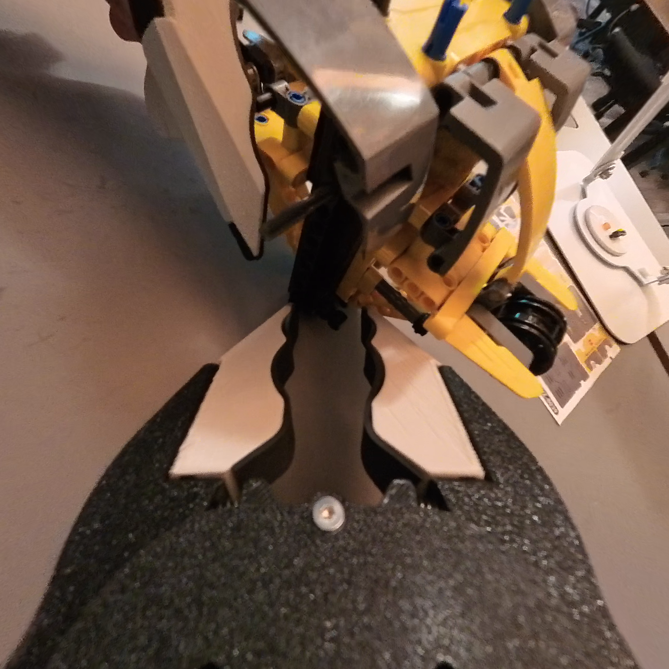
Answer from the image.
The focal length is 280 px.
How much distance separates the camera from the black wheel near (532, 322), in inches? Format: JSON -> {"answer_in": 4.2}
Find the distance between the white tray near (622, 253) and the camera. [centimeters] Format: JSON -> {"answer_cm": 29.6}
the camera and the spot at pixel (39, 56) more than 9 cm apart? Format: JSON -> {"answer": true}
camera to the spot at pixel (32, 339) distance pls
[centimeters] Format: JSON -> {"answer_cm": 12.1}
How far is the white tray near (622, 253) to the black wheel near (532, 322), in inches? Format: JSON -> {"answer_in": 12.2}
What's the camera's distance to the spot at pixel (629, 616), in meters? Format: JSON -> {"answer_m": 0.177}
